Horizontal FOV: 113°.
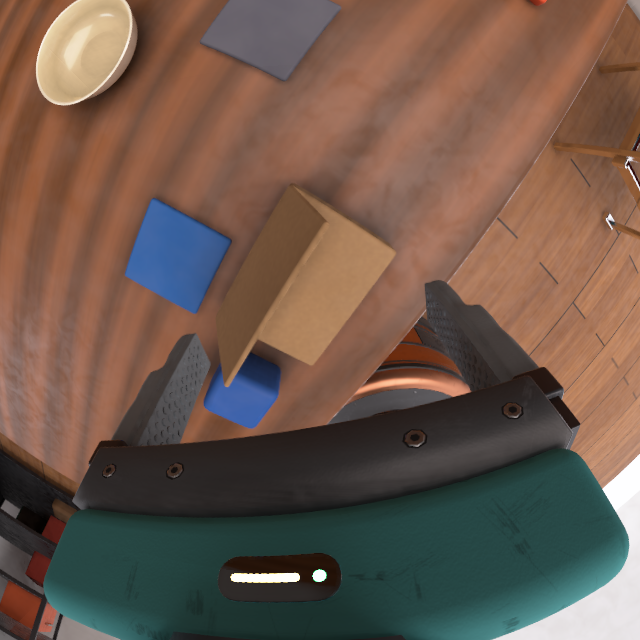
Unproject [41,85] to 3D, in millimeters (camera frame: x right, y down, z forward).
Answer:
(-236, -198, 150)

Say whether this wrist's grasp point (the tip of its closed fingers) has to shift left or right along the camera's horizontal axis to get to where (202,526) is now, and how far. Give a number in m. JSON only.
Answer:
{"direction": "left", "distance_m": 0.016}

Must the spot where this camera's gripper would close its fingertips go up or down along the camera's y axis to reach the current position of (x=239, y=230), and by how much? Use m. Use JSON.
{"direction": "up", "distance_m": 0.079}

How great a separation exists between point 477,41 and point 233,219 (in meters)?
0.27

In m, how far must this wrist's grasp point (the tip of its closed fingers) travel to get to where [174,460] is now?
0.10

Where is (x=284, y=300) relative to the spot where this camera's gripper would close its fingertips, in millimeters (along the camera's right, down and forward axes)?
(-25, -19, 114)

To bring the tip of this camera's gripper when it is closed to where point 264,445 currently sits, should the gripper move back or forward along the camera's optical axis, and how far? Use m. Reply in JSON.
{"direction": "back", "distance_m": 0.089}

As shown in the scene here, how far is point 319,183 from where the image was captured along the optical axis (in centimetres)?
24.9

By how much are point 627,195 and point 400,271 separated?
151.9 cm

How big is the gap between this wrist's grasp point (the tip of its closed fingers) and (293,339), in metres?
0.14

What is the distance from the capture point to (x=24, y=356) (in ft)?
1.06

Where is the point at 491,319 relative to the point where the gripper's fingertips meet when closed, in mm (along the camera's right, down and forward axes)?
(65, -3, -48)

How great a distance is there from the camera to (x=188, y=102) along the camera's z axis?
0.21 m

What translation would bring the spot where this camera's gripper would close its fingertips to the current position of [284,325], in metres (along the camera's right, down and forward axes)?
(-0.026, 0.002, 0.126)

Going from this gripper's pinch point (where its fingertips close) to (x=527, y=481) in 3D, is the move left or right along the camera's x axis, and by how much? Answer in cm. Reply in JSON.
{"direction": "right", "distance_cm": 3.8}

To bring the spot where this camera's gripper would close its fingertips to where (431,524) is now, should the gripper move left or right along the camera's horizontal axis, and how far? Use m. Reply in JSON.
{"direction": "right", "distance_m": 0.021}

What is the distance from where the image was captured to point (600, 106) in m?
0.74

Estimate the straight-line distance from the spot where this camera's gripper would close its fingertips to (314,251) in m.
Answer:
0.11

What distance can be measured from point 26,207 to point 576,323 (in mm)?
1816

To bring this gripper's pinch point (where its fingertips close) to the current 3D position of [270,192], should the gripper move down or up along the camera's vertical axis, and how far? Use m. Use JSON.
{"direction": "up", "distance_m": 0.107}
